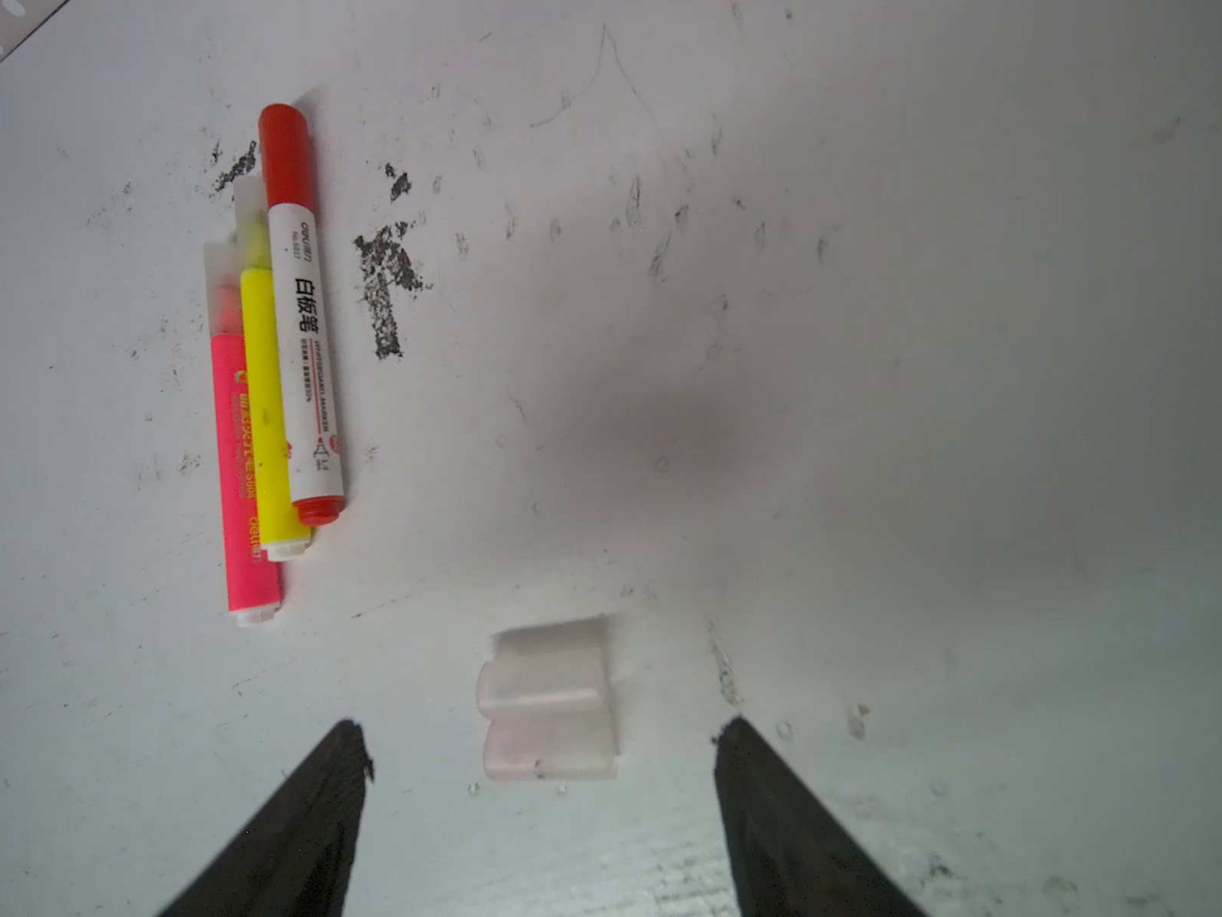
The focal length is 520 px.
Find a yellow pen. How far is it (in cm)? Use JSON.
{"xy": [282, 533], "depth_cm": 17.3}
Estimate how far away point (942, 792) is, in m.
0.12
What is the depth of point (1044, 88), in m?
0.13
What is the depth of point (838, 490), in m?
0.14
